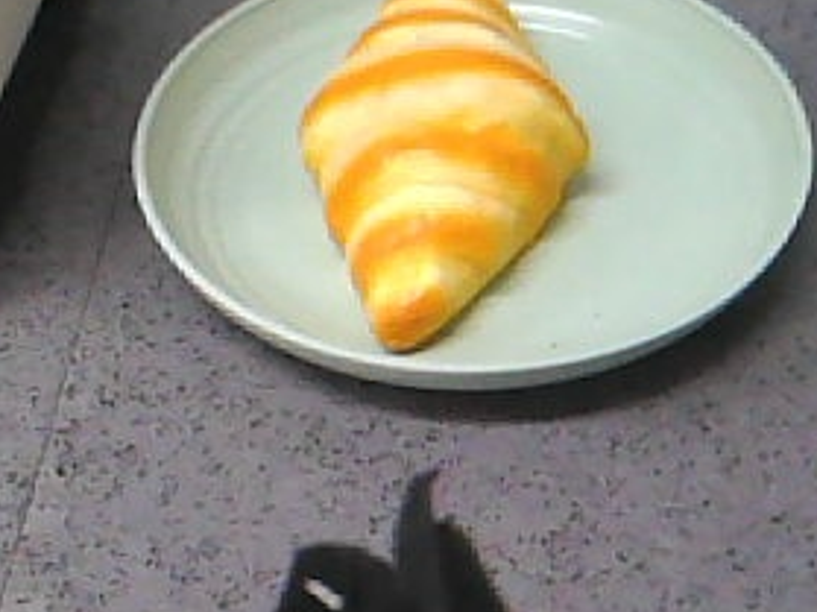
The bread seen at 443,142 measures seventy-four millimetres across.
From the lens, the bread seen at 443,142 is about three hundred ninety-three millimetres away.
